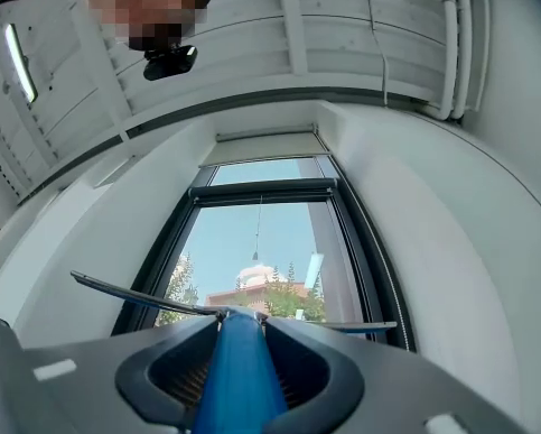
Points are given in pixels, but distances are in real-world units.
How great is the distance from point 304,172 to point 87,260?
1.018m

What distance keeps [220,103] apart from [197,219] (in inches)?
41.73

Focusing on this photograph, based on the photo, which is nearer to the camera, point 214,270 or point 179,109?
point 214,270

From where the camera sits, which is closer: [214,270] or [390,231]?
[390,231]

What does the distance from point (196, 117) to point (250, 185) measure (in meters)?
0.981

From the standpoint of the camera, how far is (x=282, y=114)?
1196 mm

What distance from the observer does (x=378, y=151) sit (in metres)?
0.462

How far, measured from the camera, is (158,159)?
23.06 inches

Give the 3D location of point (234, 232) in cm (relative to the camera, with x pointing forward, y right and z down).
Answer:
(75.1, -16.2, 7.0)

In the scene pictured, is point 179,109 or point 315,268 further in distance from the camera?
point 179,109

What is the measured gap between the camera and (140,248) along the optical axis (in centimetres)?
46.6

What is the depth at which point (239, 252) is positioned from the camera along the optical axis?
0.666 meters

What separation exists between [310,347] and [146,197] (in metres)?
0.660

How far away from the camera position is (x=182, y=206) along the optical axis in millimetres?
733

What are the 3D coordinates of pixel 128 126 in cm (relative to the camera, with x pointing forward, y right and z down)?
(122.0, -134.4, -94.2)

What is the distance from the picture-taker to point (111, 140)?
133.3cm

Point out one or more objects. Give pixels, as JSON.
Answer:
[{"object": "window", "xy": [257, 257]}, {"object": "blade", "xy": [145, 299]}, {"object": "blue handle", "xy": [236, 385]}]

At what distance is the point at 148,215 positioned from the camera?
0.520m
